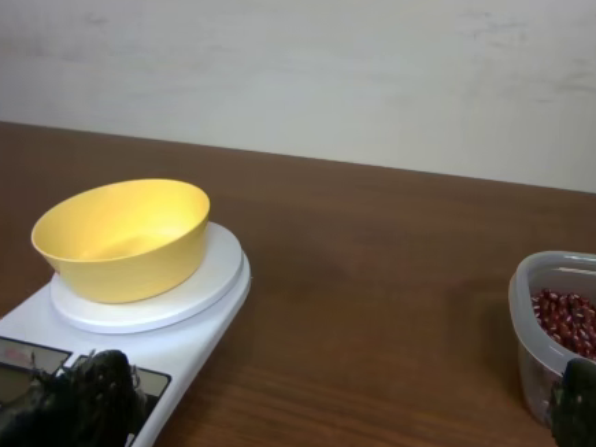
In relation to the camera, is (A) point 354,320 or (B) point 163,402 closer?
(B) point 163,402

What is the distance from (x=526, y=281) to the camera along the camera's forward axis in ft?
0.89

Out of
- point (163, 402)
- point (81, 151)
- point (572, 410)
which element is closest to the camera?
point (572, 410)

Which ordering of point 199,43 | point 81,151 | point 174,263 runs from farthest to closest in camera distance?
1. point 81,151
2. point 199,43
3. point 174,263

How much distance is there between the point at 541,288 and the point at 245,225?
1.002ft

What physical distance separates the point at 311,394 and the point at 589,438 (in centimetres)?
23.7

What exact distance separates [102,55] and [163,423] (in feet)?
1.95

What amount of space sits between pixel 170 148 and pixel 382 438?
551 millimetres

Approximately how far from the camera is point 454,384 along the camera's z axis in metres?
0.30

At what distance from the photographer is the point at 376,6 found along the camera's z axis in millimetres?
528

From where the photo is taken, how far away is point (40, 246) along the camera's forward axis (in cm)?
31.4

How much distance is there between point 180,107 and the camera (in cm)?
68.9

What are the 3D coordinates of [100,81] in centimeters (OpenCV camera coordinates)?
(-30.0, -21.8, 71.4)

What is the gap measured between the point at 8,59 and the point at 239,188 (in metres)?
0.47

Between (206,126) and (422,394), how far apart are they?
20.64 inches

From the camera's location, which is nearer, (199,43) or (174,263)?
(174,263)

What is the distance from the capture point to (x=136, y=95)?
70.4cm

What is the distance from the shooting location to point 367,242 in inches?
18.06

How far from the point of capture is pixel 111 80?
70.7 centimetres

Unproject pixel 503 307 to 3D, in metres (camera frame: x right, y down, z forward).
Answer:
(0.175, 0.072, 0.363)

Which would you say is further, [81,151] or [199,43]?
[81,151]

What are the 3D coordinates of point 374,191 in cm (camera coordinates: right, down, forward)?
(9.9, -4.1, 56.0)

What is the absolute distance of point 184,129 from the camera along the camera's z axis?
2.318 ft
